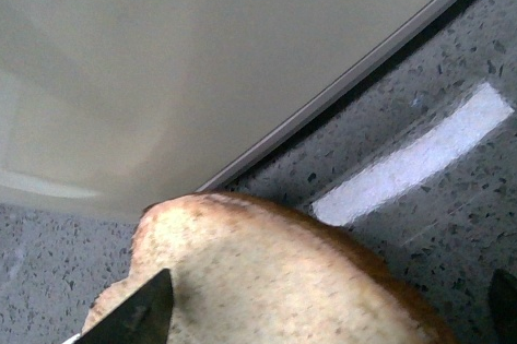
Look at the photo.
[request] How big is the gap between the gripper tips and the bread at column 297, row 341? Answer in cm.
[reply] approx. 1.7 cm
